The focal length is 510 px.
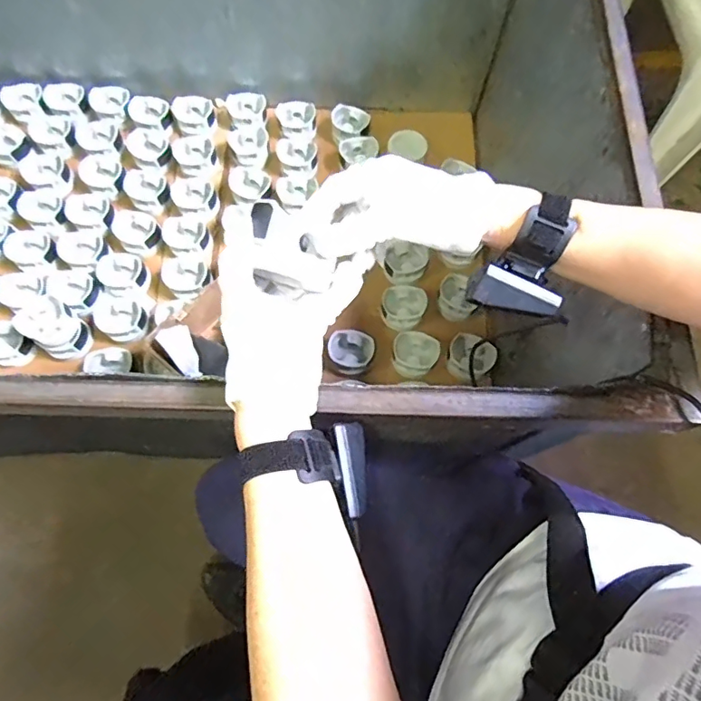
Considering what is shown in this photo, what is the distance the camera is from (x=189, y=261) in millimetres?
910

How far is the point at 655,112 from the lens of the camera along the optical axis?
1.295 m

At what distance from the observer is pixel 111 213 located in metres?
0.941

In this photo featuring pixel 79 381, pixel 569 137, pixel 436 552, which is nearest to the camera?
pixel 79 381

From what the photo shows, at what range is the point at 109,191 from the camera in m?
0.953

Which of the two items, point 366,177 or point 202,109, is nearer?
point 366,177

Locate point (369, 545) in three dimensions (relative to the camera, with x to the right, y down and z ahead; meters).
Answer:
(0.017, 0.176, 0.462)

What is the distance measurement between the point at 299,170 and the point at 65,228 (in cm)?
43.8

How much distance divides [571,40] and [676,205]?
0.869 meters

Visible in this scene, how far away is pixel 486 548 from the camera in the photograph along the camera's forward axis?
435 millimetres

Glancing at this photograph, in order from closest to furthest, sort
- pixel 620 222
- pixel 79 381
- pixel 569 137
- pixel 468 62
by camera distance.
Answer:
pixel 620 222, pixel 79 381, pixel 569 137, pixel 468 62

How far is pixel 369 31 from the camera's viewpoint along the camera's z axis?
2.973ft

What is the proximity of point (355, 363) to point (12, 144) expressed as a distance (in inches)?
30.83

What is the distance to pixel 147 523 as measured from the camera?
3.390 ft

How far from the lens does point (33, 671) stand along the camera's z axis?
92.3 centimetres

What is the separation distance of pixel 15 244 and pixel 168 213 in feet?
0.878

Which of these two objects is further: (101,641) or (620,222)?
(101,641)

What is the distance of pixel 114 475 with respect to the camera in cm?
104.4

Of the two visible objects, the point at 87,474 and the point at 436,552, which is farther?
the point at 87,474

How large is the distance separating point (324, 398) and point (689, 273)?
0.886 feet

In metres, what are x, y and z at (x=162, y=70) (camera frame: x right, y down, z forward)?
(-0.370, -0.551, 1.008)

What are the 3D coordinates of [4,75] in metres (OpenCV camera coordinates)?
(-0.677, -0.538, 1.004)

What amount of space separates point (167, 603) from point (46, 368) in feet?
1.613
